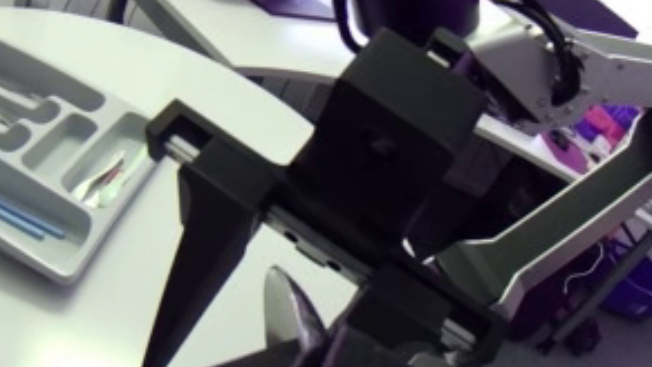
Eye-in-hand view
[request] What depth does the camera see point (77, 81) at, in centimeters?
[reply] Approximately 58.8 cm.
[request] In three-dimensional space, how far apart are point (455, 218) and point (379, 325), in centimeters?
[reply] Looks like 220.5 cm.
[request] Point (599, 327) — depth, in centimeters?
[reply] Around 216.5 cm.
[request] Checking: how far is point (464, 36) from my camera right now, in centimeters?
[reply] Depth: 20.4 cm.
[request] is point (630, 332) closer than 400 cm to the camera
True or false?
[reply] True
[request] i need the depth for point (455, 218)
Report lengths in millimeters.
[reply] Estimated at 2297 mm.
